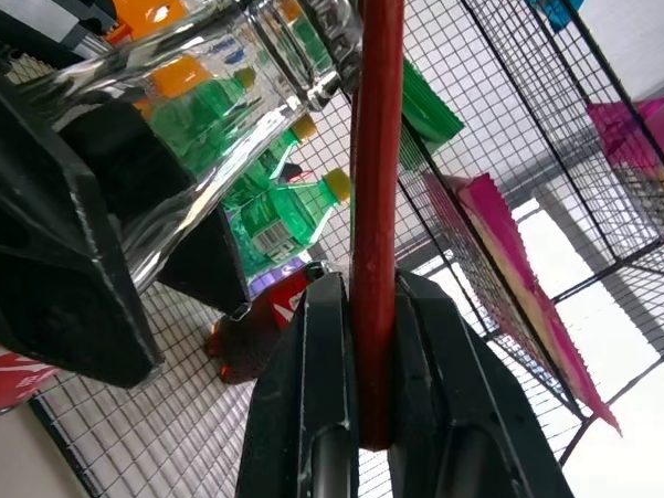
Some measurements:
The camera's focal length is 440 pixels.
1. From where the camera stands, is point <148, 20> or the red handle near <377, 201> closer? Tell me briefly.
The closer one is the red handle near <377, 201>.
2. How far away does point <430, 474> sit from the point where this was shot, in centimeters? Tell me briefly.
Close to 6.2 centimeters.
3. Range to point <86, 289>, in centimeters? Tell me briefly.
I'd say 6.5 centimeters.
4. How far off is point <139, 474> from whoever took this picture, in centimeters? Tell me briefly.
It's about 21.0 centimeters away.
